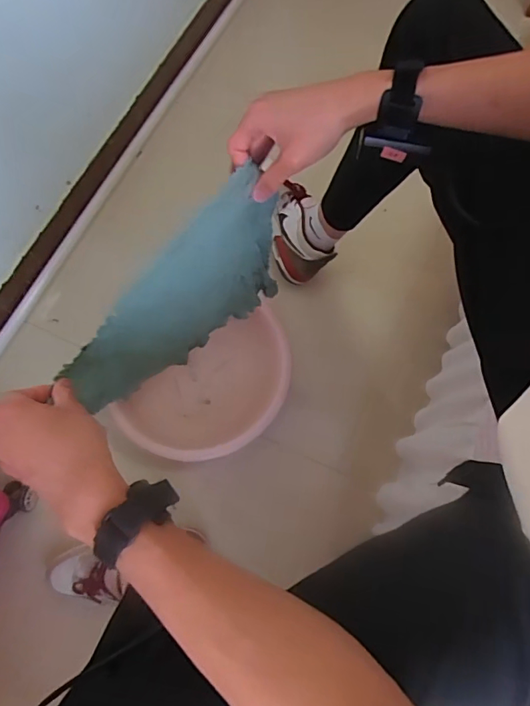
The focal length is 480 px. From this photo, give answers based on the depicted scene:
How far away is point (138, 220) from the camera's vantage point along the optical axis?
4.211ft

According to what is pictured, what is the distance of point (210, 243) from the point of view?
53.0cm

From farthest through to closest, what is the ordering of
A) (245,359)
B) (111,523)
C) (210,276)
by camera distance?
1. (245,359)
2. (210,276)
3. (111,523)

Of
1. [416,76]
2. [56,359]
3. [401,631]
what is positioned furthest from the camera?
[56,359]

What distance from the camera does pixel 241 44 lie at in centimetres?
159.7

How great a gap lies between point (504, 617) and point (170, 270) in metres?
0.44

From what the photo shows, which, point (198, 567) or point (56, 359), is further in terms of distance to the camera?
point (56, 359)

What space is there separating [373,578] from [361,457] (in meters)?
0.57

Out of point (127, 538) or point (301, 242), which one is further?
point (301, 242)

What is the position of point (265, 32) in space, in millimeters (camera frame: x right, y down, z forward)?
(2, -1143, 1700)

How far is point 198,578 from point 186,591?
0.036 ft

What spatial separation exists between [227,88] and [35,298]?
888 millimetres

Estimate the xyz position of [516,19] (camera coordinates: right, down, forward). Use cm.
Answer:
(77.4, -102.8, 147.5)

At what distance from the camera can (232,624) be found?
0.30m

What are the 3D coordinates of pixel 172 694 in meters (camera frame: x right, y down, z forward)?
(-0.069, 0.255, 0.353)

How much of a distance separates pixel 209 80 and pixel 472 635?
4.875 feet

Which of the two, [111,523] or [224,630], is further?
[111,523]

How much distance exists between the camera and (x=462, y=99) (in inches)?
16.11

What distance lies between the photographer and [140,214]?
1.28 m

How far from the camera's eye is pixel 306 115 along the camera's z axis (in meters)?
0.45

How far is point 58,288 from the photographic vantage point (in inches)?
44.49

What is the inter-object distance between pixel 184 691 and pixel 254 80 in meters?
1.80

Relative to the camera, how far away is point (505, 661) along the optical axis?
1.172ft
